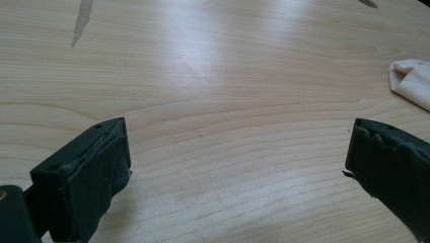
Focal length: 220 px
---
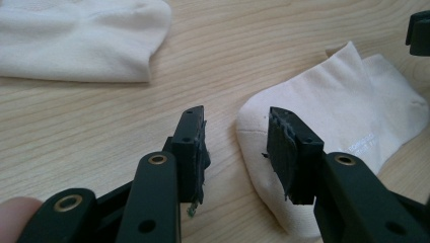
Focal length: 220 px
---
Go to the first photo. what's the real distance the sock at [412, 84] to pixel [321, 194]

Approximately 195 mm

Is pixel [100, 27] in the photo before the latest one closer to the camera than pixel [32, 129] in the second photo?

No

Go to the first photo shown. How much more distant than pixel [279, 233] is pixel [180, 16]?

Approximately 104 mm

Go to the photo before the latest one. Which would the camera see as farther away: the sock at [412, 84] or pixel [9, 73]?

The sock at [412, 84]

